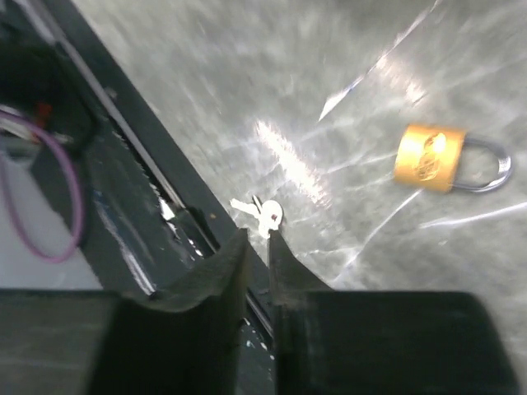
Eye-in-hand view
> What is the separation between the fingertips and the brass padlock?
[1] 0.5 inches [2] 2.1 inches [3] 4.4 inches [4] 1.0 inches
3
